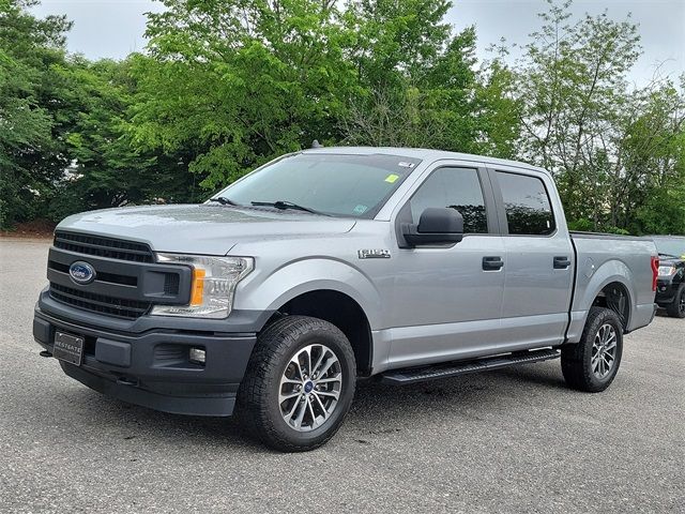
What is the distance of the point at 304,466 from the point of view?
4203 mm

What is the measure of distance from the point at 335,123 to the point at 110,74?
41.5 ft

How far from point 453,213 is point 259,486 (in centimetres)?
215

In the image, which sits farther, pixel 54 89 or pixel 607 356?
pixel 54 89

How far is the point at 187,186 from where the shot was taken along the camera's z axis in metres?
33.8

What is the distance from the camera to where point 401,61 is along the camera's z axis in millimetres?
34250

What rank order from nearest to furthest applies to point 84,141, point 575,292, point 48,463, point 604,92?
point 48,463 → point 575,292 → point 604,92 → point 84,141

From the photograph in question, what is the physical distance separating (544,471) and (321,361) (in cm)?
146

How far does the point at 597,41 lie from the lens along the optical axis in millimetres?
27609

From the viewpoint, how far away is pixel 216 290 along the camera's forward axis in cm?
410

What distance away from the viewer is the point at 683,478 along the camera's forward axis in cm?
459

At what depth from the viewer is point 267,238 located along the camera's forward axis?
4324 millimetres

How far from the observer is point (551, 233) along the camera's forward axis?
6.43 meters

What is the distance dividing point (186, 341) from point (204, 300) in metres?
0.24

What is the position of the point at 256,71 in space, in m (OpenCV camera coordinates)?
(-3.03, -6.54, 26.69)

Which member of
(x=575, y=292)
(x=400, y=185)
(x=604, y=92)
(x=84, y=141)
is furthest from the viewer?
(x=84, y=141)

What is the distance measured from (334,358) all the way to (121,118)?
30321 millimetres

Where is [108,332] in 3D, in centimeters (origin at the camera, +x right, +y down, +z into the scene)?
(-129, 41, 417)

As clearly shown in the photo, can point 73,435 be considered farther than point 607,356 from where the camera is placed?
No

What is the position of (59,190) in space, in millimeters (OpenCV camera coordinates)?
(-12020, -2840, 32188)

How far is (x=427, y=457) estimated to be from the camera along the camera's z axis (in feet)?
14.9

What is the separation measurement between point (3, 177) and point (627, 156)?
77.0ft

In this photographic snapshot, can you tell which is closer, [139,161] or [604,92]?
[604,92]
